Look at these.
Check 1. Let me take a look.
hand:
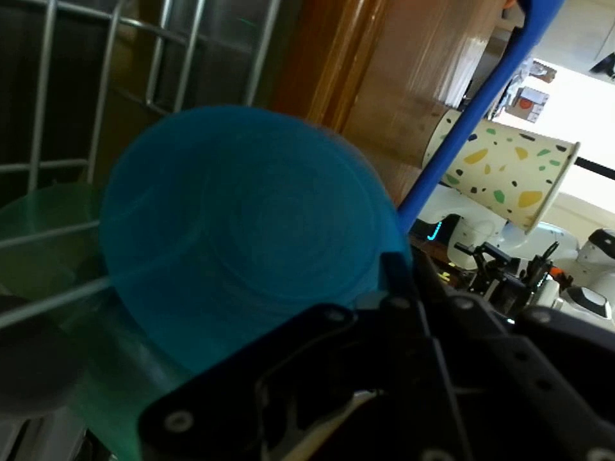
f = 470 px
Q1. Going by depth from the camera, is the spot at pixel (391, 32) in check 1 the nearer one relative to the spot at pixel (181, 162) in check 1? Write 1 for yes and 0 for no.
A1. 0

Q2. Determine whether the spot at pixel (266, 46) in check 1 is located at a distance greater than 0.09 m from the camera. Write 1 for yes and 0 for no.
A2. 1

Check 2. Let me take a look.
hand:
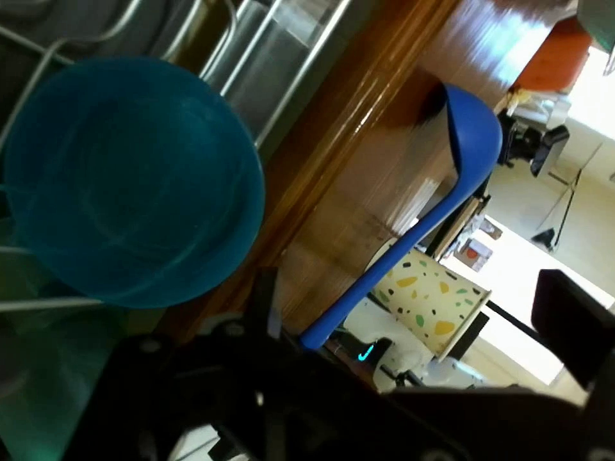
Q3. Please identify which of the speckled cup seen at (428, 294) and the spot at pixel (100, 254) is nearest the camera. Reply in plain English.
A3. The spot at pixel (100, 254), by the look of it.

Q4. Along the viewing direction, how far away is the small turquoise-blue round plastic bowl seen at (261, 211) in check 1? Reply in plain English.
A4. Approximately 0.198 m.

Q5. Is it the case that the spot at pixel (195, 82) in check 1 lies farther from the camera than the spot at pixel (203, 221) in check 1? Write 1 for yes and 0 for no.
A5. 1

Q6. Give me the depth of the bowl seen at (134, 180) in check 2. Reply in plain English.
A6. I'd estimate 0.265 m.

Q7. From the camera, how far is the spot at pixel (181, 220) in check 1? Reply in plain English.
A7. Around 0.203 m.

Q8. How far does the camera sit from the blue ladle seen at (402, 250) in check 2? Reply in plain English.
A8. Around 0.337 m.

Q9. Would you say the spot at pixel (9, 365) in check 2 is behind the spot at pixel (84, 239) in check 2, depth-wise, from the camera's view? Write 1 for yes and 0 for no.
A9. 0

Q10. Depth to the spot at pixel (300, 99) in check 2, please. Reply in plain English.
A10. 0.281 m or so.

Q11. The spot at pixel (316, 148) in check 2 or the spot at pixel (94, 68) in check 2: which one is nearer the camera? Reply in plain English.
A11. The closer one is the spot at pixel (94, 68) in check 2.

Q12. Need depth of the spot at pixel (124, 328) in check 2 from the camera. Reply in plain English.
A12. Depth: 0.261 m.

